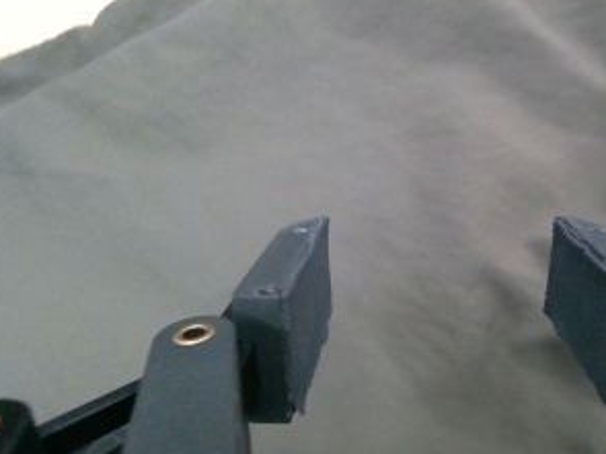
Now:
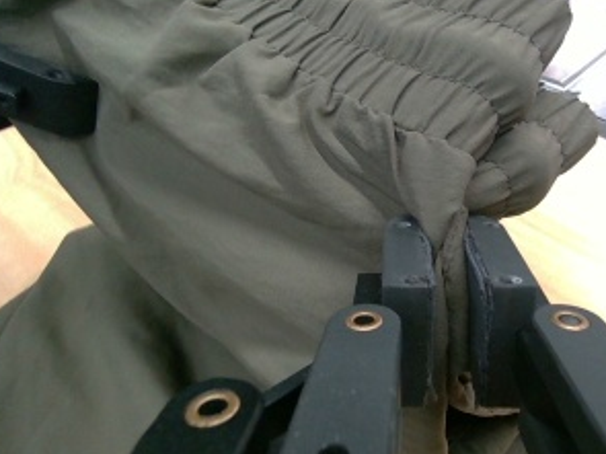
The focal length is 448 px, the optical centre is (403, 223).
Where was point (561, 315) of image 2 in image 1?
on the gripper
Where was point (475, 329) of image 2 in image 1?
on the gripper
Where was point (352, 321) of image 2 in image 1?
on the gripper
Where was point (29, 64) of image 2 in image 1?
out of view
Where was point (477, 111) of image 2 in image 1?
out of view
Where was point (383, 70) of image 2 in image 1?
out of view
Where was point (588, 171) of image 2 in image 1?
out of view
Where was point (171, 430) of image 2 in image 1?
on the gripper
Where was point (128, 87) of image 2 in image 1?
out of view
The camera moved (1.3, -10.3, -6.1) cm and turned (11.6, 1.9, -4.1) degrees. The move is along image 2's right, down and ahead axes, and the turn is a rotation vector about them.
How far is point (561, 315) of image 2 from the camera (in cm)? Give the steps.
Match in image 1: it moves with the camera, so can't triangulate
Depth by eye ≈ 7.1 cm
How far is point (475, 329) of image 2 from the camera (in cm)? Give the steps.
Match in image 1: it moves with the camera, so can't triangulate
Depth by eye ≈ 8.2 cm
